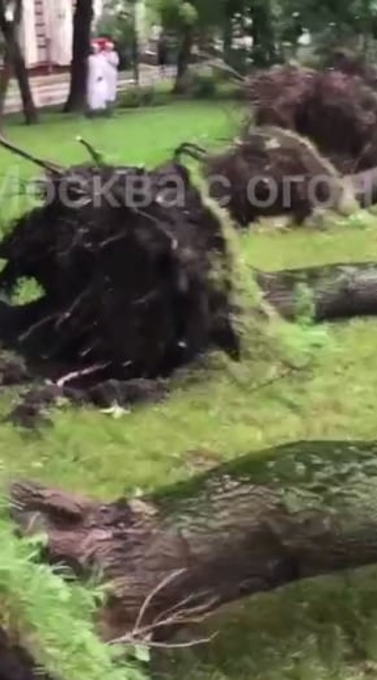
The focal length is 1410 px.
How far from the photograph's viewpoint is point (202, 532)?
440cm

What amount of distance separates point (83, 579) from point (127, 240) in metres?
3.84

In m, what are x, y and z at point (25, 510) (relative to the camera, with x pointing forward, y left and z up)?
(4.17, 0.47, -0.49)

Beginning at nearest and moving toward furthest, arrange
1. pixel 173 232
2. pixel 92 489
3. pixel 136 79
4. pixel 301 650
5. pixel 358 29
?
pixel 301 650 → pixel 92 489 → pixel 173 232 → pixel 358 29 → pixel 136 79

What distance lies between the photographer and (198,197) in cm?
792

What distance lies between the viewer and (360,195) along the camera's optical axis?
13957mm

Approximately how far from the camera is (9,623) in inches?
119

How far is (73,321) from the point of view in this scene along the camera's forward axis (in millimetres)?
8047

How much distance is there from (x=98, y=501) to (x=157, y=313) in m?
3.26

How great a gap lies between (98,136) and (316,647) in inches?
659

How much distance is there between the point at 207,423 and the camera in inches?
283

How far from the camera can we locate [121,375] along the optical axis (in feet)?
26.0

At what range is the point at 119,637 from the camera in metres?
4.10

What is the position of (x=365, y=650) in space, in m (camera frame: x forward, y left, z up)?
(4.74, -0.59, -1.02)

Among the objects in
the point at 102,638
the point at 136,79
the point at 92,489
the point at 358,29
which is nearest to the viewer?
the point at 102,638

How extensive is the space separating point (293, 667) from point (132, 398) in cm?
310

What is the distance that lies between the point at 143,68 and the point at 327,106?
21.2 meters

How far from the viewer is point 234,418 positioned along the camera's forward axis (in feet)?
23.9

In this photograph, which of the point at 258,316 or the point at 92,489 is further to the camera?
the point at 258,316

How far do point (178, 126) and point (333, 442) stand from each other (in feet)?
55.3

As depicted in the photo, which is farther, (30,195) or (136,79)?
(136,79)

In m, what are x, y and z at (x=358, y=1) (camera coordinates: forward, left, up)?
(26.44, -3.25, 6.47)

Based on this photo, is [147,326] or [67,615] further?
[147,326]
